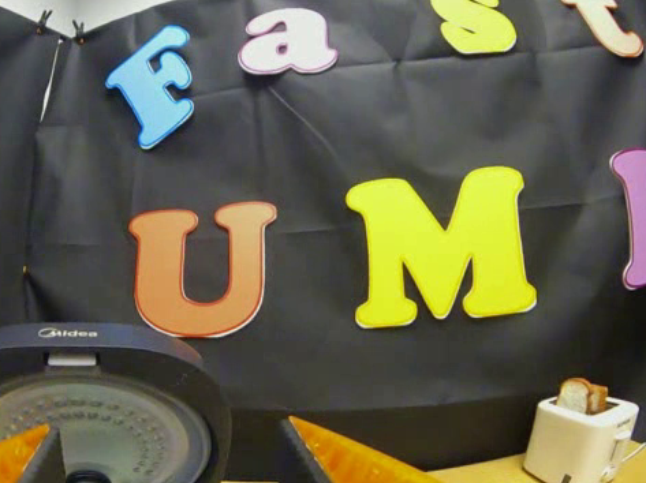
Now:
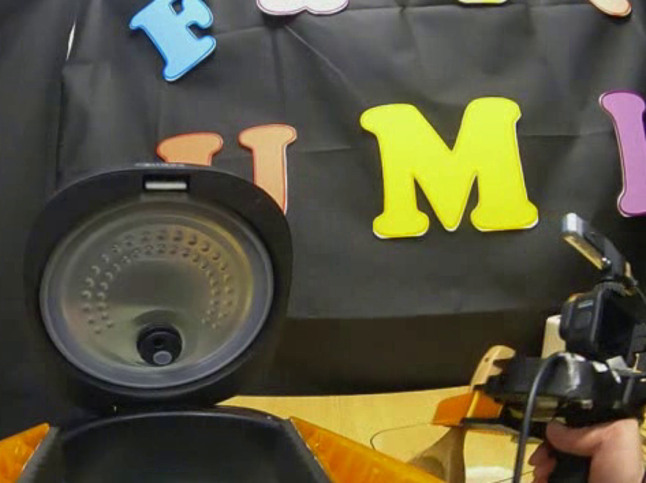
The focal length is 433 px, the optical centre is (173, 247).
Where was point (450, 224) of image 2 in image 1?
[440, 311]
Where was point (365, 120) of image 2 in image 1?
[351, 198]
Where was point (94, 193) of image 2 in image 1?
[3, 361]
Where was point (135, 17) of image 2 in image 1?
[111, 75]
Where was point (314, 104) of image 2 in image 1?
[297, 178]
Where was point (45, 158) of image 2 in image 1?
[16, 227]
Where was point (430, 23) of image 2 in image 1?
[427, 80]
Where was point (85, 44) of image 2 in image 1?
[60, 104]
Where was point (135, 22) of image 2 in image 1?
[111, 81]
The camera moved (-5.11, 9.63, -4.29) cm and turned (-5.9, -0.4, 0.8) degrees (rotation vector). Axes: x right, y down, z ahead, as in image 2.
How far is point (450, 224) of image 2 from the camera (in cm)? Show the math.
Same point in image 1: (440, 311)
Lens distortion: too large to triangulate
Depth ≈ 68.0 cm
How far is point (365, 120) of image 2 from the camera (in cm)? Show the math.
Same point in image 1: (351, 198)
Lens distortion: too large to triangulate
Depth ≈ 75.5 cm
